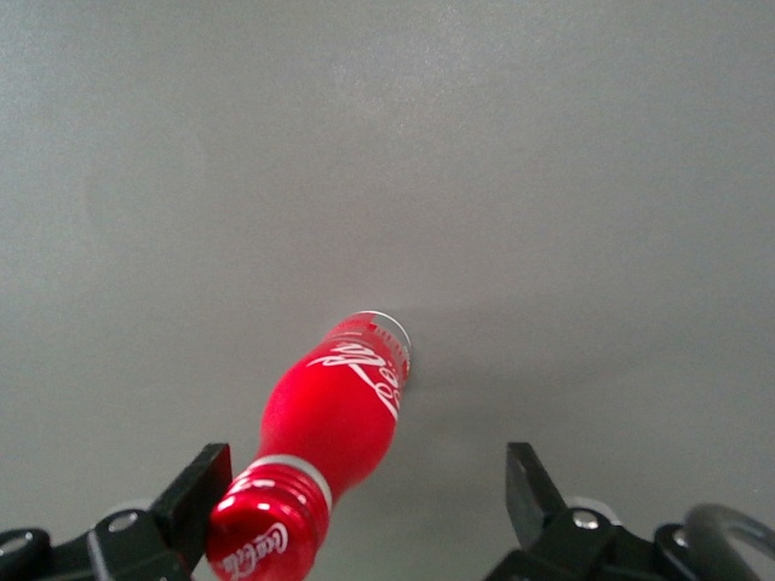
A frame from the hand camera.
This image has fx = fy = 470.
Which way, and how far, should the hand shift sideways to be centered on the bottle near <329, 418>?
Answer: left by 0.011 metres
